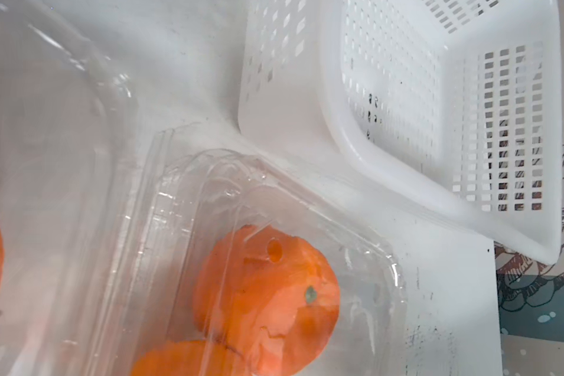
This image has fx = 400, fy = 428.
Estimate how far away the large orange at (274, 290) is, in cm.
18.5
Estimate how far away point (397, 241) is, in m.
0.38
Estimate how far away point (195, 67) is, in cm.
23.2
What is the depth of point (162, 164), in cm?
21.5
